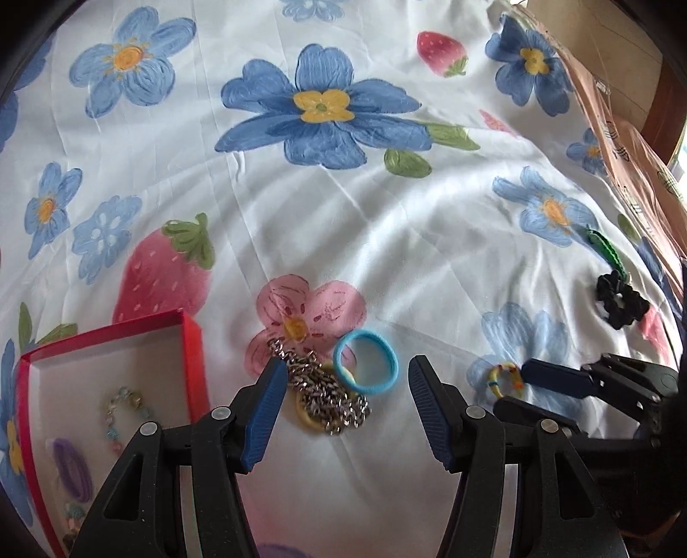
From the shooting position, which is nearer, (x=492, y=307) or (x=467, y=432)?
(x=467, y=432)

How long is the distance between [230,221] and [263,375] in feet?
0.48

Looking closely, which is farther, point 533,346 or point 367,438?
point 533,346

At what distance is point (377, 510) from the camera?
0.335 ft

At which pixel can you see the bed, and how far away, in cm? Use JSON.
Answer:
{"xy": [301, 223], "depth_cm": 19.3}

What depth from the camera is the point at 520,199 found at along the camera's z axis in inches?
9.13

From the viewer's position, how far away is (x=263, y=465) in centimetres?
11.4

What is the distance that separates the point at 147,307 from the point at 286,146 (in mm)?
211

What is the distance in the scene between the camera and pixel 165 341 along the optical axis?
0.413 feet

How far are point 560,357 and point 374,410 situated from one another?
144 millimetres

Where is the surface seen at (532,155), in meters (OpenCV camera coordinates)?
(0.305, -0.229, 0.314)

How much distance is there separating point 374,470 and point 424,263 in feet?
0.45

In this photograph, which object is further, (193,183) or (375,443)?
(193,183)

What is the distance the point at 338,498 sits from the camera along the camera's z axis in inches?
4.18

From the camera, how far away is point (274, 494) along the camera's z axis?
0.341 ft

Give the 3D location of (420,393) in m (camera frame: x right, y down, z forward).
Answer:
(0.029, 0.040, 0.098)

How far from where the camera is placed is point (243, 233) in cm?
19.0

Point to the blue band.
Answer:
(366, 362)

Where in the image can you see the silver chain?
(326, 397)

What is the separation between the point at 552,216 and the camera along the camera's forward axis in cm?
22.4
